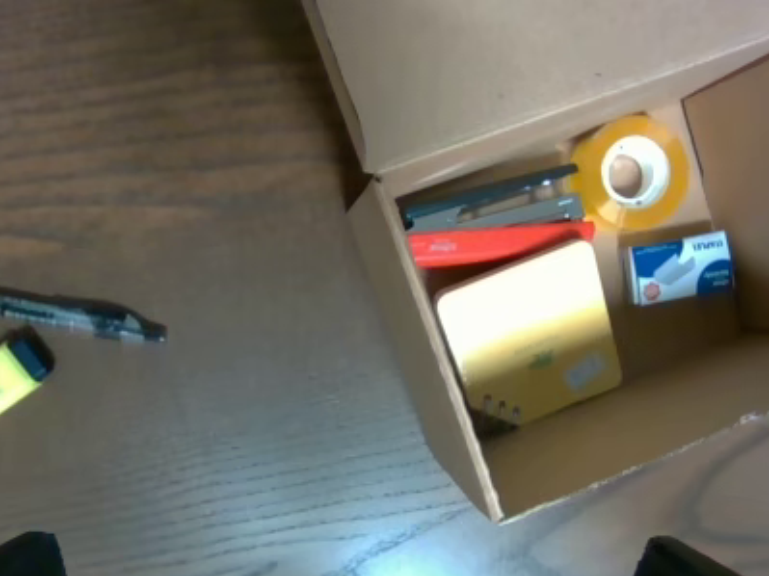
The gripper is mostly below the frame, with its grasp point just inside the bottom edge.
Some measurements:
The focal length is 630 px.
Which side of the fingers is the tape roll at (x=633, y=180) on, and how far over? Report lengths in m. 0.147 to the right
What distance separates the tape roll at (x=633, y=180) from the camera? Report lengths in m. 0.316
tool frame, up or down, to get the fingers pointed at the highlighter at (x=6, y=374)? down
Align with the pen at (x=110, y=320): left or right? left
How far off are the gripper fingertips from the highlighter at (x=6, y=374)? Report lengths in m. 0.252
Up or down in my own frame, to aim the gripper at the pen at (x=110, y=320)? down
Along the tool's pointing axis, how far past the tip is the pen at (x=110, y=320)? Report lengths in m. 0.205
